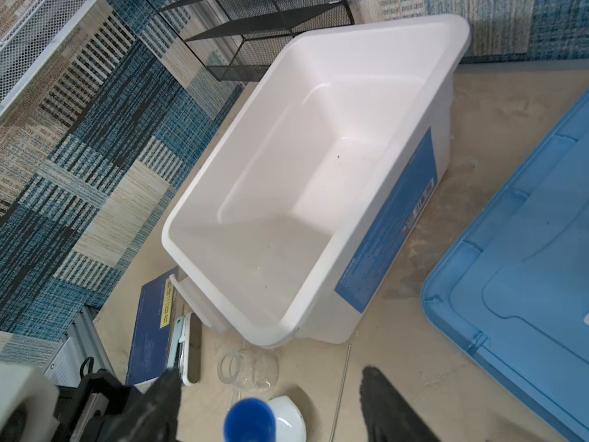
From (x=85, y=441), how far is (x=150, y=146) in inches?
27.29

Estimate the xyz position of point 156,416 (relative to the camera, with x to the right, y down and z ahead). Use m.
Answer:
(-0.037, 0.048, 0.074)

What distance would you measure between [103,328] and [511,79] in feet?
2.80

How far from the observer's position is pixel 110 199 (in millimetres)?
680

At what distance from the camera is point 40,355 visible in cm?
65.9

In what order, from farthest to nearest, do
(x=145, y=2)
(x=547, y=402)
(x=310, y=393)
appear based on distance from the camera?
(x=145, y=2), (x=310, y=393), (x=547, y=402)

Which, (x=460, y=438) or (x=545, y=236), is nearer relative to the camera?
(x=460, y=438)

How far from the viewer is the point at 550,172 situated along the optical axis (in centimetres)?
33.8

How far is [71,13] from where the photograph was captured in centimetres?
51.1

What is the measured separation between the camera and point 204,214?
385 millimetres

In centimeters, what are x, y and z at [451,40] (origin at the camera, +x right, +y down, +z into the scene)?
(13.4, -14.7, 26.4)

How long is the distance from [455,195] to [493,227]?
5.9 centimetres

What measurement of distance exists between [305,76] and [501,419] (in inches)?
16.80

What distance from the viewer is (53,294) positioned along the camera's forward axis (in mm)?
644

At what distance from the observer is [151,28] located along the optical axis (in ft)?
2.12

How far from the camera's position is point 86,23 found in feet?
1.83

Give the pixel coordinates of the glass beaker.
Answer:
(249,370)
